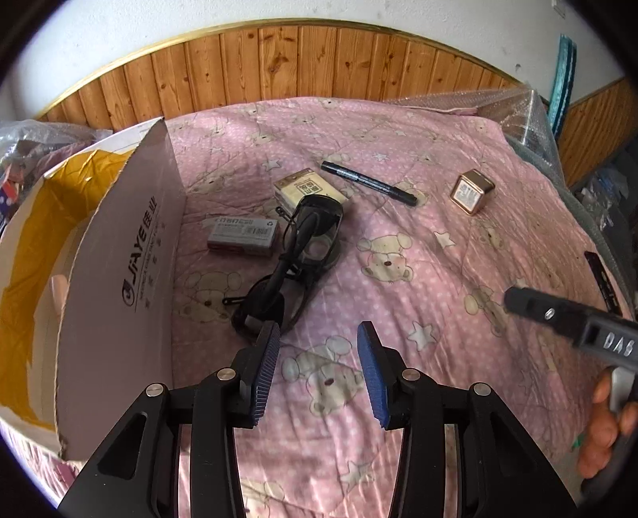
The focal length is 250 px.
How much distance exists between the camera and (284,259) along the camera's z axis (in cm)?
20.5

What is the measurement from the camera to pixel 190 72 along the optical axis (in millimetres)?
408

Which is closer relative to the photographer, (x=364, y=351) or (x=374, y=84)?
(x=364, y=351)

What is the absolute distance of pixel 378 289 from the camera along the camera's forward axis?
223 millimetres

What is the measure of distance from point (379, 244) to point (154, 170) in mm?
239

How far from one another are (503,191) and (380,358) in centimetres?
45.3

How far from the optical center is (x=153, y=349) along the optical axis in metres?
0.145

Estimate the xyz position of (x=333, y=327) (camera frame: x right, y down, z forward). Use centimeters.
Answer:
(1.4, 5.2, 20.1)

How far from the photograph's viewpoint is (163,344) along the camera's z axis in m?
0.164

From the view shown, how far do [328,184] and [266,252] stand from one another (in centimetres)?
11.0

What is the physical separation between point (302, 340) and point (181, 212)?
21.0 centimetres

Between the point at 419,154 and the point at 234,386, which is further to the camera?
the point at 419,154

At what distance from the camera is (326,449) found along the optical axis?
14.1 cm

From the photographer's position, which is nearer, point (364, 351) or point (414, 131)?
point (364, 351)

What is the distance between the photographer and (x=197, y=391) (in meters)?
0.066

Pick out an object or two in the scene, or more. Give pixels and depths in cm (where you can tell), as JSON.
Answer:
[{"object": "pink quilt", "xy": [418, 247], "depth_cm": 23.9}, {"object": "long thin black marker pen", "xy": [369, 183], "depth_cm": 30.4}, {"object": "white cardboard box", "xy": [120, 270], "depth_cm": 12.1}, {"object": "flat gray packet", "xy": [243, 235], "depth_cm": 23.5}, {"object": "small gold cube box", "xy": [472, 190], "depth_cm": 27.5}, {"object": "cream carton", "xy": [310, 190]}]

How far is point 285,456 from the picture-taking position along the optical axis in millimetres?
136

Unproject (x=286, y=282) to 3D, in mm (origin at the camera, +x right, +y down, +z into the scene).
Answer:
(-27, 16, 220)
